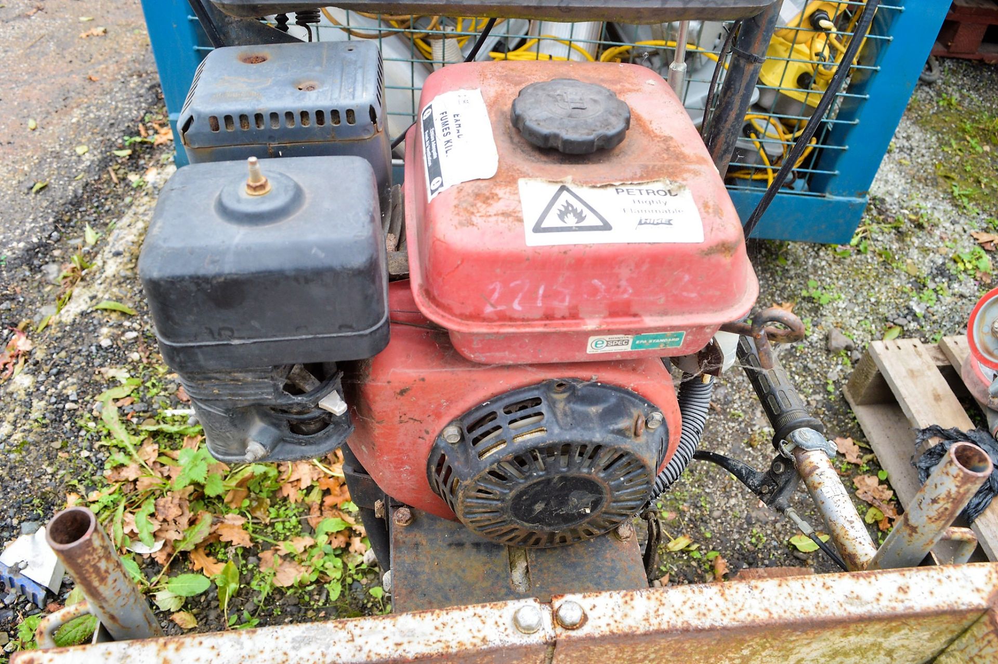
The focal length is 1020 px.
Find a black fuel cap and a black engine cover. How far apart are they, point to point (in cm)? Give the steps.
Black fuel cap: pixel (571, 116), depth ~ 72.5 cm
Black engine cover: pixel (550, 463), depth ~ 73.3 cm
Gap across the image ~ 24.9 cm
Depth gap = 73.3 - 72.5 = 0.8 cm
Distance = sqrt(gap across the image**2 + depth gap**2) = sqrt(24.9**2 + 0.8**2) = 24.9 cm
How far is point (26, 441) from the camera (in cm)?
125.0
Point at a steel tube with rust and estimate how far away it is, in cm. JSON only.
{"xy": [101, 575], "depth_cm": 62.9}
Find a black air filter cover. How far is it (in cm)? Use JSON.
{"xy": [266, 264], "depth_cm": 63.1}
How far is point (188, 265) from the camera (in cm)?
62.7
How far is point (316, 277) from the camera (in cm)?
64.0
